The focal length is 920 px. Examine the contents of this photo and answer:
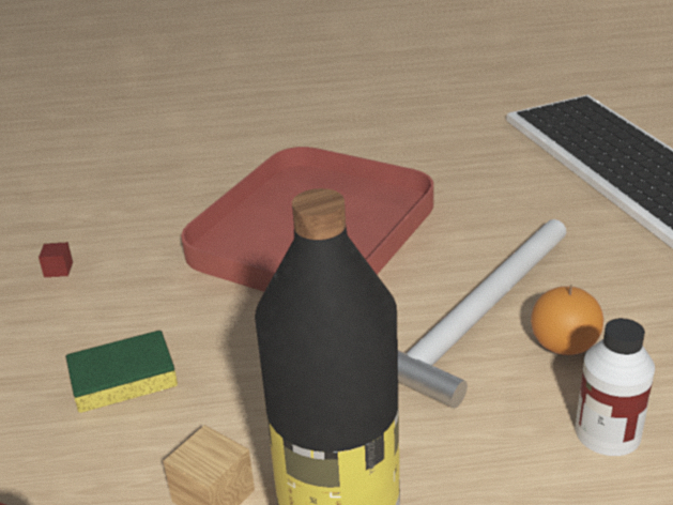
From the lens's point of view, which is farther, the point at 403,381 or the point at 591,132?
the point at 591,132

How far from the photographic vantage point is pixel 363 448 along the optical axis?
576mm

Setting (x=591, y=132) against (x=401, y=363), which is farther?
(x=591, y=132)

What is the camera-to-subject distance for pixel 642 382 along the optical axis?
0.723 m

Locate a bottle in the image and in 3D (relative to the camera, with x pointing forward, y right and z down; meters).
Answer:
(330, 368), at (0.533, -0.004, 0.068)

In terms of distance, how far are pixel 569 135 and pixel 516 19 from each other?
0.473 metres

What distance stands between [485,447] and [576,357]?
14.9 cm

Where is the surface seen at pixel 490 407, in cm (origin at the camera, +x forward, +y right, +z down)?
(81.8, 13.7, 13.7)

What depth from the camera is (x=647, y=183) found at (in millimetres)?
1095

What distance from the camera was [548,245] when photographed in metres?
0.991

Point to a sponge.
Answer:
(120, 370)

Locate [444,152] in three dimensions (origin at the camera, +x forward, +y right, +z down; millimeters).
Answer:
(1214, 143, -132)

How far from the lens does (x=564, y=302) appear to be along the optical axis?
842mm

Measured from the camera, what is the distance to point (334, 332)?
1.730ft

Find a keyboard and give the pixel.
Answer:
(639, 172)

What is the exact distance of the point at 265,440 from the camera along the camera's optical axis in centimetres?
79.6

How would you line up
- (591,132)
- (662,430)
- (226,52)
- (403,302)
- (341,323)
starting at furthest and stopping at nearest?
1. (226,52)
2. (591,132)
3. (403,302)
4. (662,430)
5. (341,323)

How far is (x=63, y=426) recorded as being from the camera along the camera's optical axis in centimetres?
82.1

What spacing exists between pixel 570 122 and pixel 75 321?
69.3 cm

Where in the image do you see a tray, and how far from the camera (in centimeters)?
[268, 214], 110.1 centimeters

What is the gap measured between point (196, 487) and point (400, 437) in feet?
0.615
